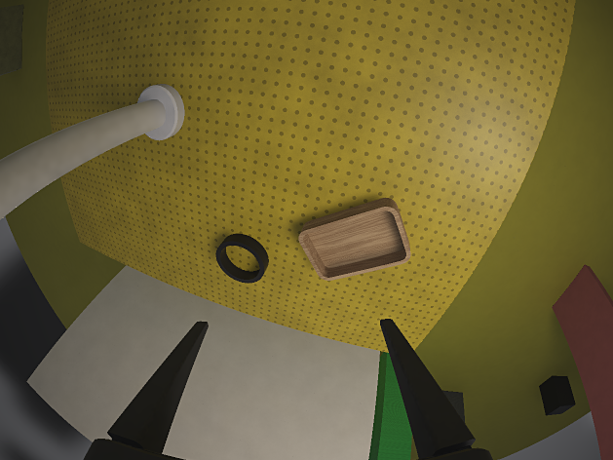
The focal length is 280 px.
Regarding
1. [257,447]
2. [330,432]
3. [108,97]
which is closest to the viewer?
[108,97]

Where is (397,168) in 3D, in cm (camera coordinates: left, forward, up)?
(-11.9, 34.3, 8.1)

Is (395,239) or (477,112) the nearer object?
(477,112)

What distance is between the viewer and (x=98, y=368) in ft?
1.84

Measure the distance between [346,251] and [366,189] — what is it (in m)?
0.11

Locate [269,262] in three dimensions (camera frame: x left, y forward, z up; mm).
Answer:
(66, 483, -58)

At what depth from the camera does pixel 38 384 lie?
0.43 meters

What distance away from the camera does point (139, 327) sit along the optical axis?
28.20 inches

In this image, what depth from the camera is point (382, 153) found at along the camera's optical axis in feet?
1.11

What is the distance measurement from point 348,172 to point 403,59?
0.17 m

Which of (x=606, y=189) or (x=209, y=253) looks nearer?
(x=209, y=253)

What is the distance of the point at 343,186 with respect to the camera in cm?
37.5

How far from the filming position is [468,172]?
0.32 metres

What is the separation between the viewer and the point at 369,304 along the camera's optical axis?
0.48 meters

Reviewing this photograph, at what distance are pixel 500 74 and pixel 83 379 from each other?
1.10 meters

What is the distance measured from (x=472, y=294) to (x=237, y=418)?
1.19m

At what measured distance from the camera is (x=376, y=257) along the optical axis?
420mm
